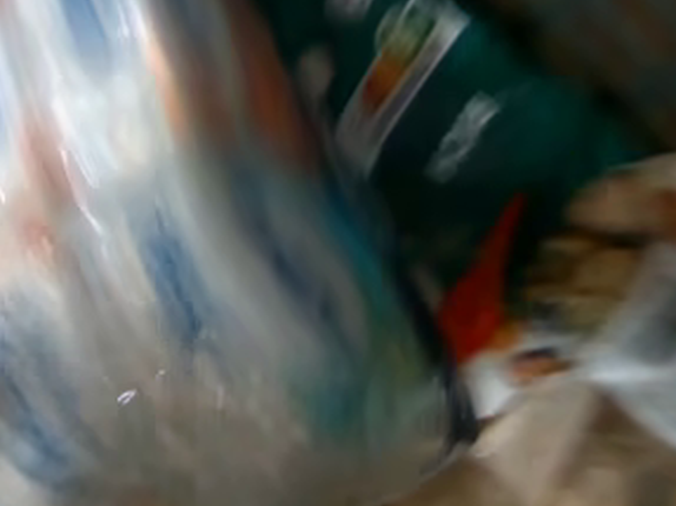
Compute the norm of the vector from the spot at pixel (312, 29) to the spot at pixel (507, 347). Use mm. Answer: 98
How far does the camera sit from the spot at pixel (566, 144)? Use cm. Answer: 20.4
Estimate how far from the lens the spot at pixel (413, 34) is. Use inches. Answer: 8.0
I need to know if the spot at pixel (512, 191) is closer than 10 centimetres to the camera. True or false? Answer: False
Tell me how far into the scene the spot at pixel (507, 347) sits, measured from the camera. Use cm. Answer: 19.2
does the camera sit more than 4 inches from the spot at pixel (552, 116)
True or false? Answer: True
